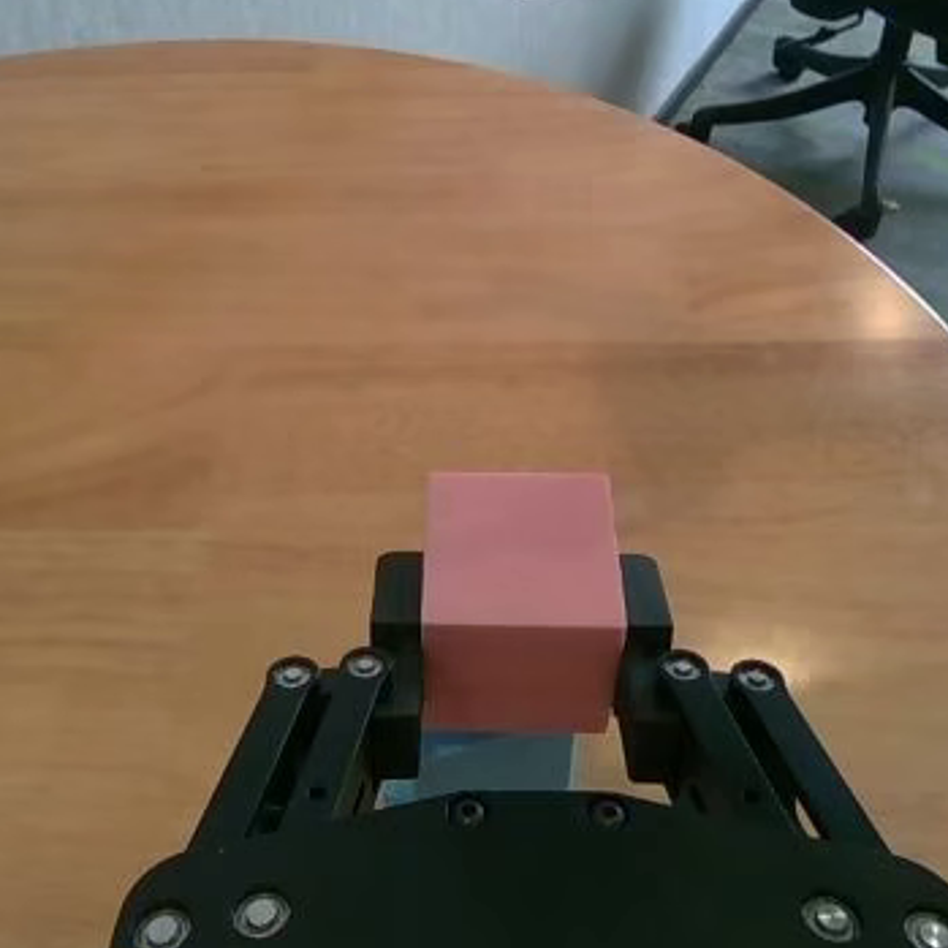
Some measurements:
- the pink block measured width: 0.029 m
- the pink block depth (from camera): 0.152 m
